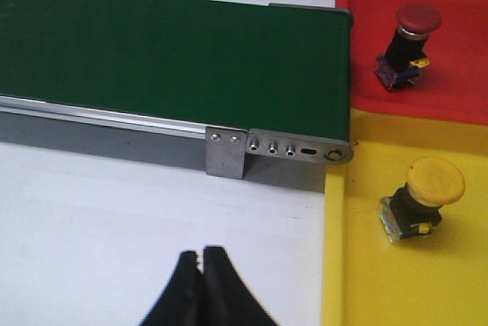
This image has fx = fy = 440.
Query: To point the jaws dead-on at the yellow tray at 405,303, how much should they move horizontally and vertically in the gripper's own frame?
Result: right 0.150 m and down 0.144 m
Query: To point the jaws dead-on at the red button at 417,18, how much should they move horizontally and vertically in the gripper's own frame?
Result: right 0.189 m and up 0.052 m
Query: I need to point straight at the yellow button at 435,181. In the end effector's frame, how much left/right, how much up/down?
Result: right 0.158 m and down 0.048 m
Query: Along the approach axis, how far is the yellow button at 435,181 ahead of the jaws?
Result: 0.183 m
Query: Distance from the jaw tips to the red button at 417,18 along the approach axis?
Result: 0.318 m
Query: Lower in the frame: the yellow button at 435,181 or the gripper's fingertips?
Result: the gripper's fingertips
